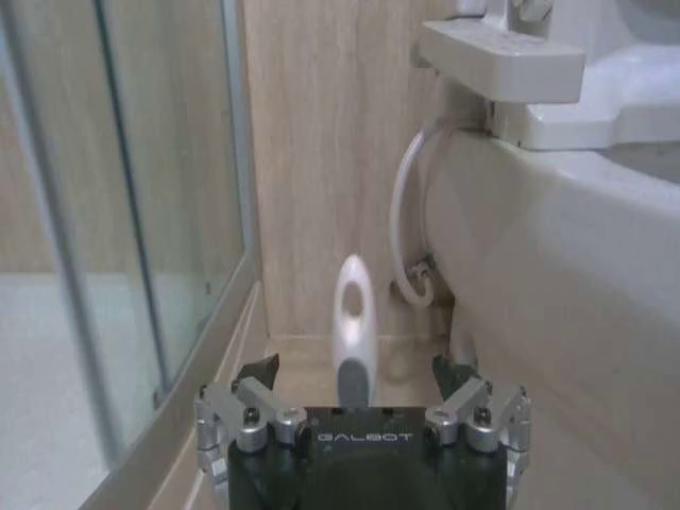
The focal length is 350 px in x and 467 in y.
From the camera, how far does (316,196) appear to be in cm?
73.9

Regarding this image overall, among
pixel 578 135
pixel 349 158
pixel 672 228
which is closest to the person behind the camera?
pixel 672 228

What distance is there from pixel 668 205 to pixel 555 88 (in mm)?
97

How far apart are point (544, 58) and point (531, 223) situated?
134 mm

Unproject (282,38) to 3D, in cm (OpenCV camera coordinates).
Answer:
(-10.7, -30.7, 64.2)

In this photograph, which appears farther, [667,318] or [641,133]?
[641,133]

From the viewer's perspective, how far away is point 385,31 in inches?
25.41

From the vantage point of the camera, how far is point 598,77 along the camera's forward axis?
38.0 cm

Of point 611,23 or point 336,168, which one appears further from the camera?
point 336,168

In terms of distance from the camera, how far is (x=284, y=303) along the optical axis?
2.591ft

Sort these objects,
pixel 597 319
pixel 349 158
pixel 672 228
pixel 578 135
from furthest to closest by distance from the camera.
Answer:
pixel 349 158
pixel 578 135
pixel 597 319
pixel 672 228

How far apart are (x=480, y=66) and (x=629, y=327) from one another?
0.192 meters

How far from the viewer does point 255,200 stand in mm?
707

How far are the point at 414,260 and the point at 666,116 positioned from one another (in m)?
0.482

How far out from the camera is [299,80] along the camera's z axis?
66.7 cm

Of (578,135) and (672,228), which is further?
(578,135)

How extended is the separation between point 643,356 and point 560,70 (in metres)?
0.172

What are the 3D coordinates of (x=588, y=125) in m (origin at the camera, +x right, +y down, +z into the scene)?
(0.251, -0.101, 0.344)

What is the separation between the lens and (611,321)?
275 millimetres

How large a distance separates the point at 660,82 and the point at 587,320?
9.26 inches

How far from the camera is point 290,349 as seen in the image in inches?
31.09

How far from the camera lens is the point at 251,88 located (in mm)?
655

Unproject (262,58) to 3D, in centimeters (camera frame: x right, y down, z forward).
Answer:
(-14.4, -28.0, 64.6)
